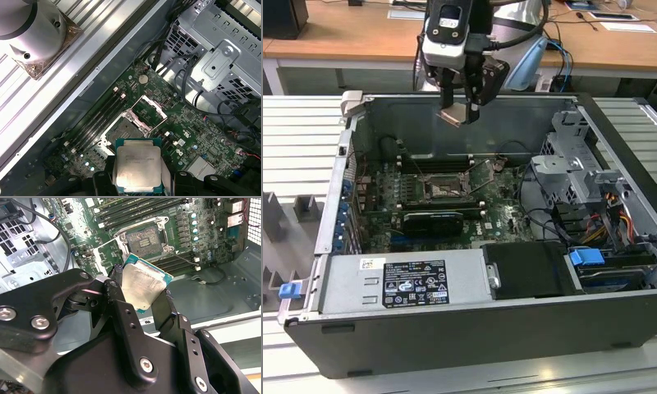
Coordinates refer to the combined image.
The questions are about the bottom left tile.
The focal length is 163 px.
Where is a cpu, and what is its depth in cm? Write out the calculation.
Position in the image: (143, 285)
Endpoints: (121, 270), (157, 296)
Span in the image = √((157 - 121)² + (296 - 270)²) = 44 px
Physical span ≈ 4.0 cm
Depth = focal length · physical span / span in the image = 163 · 4.0 / 44 = 14.8 cm
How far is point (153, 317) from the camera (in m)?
0.14
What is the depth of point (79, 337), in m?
0.29
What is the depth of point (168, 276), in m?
0.14
